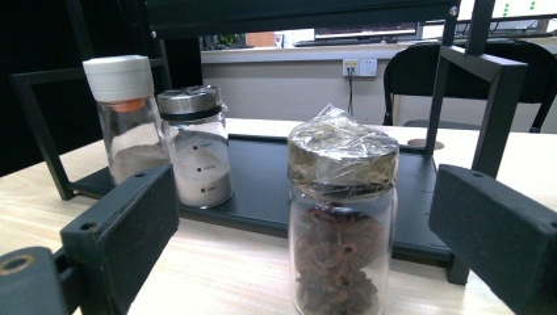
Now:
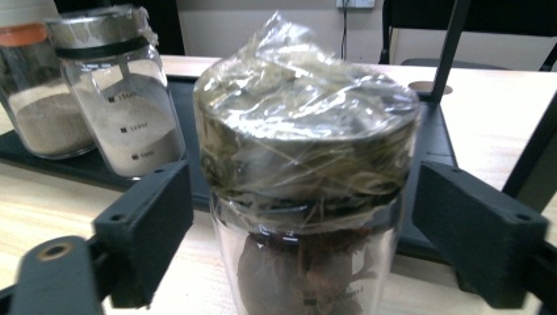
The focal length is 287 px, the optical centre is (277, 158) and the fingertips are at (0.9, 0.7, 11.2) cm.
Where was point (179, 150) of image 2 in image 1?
[231, 187]
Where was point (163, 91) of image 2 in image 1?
[224, 145]
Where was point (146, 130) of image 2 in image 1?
[210, 171]
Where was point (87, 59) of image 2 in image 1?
[182, 121]
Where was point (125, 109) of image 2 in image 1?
[193, 157]
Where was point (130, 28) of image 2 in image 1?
[212, 101]
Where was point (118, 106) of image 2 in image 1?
[189, 154]
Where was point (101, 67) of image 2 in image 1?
[188, 126]
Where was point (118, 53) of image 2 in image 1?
[202, 117]
